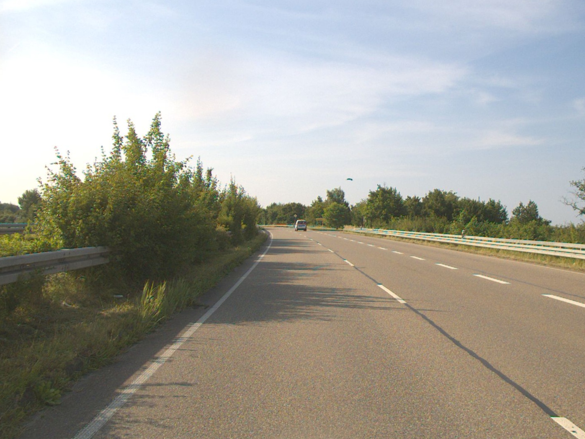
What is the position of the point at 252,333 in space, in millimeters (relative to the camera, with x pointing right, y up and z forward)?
(-572, -1549, 9715)

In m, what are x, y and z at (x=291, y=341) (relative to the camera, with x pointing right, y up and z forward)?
(-0.01, -1.55, 9.04)

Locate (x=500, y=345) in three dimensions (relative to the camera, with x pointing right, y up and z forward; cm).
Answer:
(273, -158, 875)

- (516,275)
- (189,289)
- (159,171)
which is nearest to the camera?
(189,289)

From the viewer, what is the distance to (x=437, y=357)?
8020mm

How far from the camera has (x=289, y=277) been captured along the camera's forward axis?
1951cm

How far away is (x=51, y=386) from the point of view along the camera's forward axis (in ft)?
19.3

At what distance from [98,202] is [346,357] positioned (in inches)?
234

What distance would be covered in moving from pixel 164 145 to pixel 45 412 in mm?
10236

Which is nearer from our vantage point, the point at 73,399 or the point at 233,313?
the point at 73,399

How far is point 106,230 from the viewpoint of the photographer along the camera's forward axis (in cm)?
1156

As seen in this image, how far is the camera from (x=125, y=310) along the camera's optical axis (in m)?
10.2

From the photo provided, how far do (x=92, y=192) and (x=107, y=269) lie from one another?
1514 mm

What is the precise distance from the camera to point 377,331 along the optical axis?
390 inches

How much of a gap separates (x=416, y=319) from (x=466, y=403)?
5412mm

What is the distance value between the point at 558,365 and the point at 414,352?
5.46 feet

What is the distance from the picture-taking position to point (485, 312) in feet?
40.0

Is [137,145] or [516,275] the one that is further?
[516,275]

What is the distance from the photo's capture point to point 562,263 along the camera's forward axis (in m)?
26.7

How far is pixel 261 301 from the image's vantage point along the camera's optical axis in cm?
1368

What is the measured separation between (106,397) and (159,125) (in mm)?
8856

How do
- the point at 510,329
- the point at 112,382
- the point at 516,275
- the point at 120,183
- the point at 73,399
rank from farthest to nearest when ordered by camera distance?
the point at 516,275, the point at 120,183, the point at 510,329, the point at 112,382, the point at 73,399

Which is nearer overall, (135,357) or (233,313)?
(135,357)
